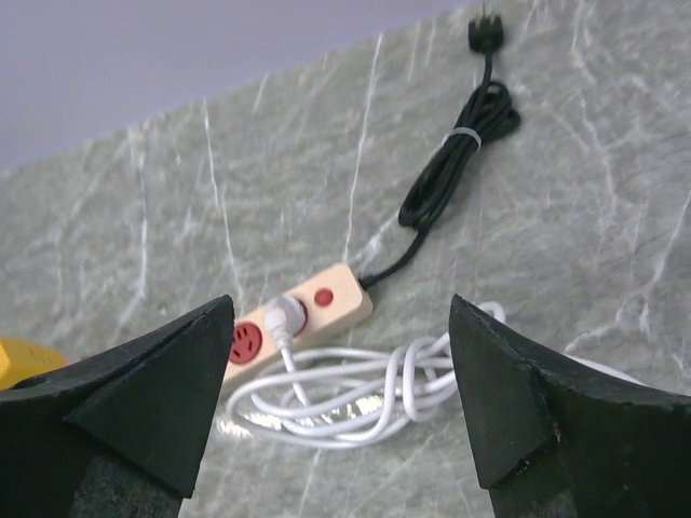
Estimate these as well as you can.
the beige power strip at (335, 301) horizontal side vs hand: left
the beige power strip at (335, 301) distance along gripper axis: 11 centimeters
